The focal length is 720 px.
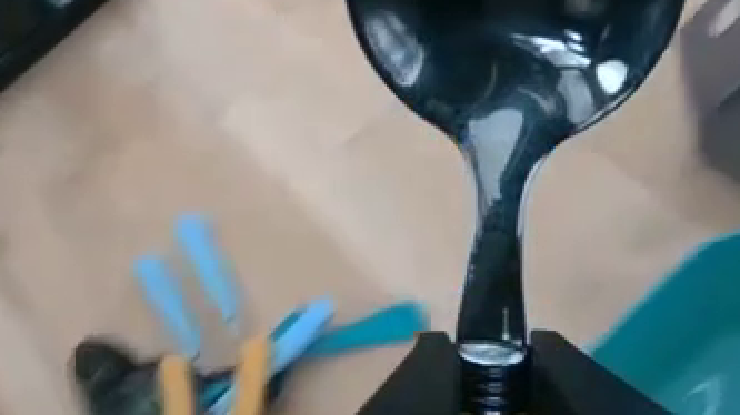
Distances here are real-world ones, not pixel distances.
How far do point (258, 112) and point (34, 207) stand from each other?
0.625ft

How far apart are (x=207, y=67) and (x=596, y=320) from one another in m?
0.358

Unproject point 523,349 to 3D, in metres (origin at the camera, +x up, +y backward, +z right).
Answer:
(-0.020, -0.097, 0.021)

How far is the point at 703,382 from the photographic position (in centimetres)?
32.9

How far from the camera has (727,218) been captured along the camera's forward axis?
1.208 ft

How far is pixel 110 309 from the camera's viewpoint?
486mm

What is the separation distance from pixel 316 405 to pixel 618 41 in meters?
0.333

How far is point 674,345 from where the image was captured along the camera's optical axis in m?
0.310

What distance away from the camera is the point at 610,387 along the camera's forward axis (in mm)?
82

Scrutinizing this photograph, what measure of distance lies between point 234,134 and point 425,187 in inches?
6.23

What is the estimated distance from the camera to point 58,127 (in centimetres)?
59.7

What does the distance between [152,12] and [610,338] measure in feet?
1.632

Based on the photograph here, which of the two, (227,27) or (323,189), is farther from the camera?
(227,27)

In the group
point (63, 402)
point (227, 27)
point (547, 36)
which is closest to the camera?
point (547, 36)

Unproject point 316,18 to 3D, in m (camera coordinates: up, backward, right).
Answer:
(0.142, -0.554, -0.039)

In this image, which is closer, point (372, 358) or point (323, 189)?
point (372, 358)

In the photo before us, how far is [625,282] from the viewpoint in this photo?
371 millimetres

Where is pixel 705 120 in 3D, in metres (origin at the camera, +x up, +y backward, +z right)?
(0.049, -0.400, 0.191)

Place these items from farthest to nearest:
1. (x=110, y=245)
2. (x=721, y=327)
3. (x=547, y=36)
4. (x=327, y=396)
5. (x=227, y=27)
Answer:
(x=227, y=27) > (x=110, y=245) > (x=327, y=396) > (x=721, y=327) > (x=547, y=36)

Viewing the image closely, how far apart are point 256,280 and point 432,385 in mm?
380

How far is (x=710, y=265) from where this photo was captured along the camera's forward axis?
0.294m

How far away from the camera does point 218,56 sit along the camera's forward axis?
22.51 inches

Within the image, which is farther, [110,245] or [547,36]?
[110,245]
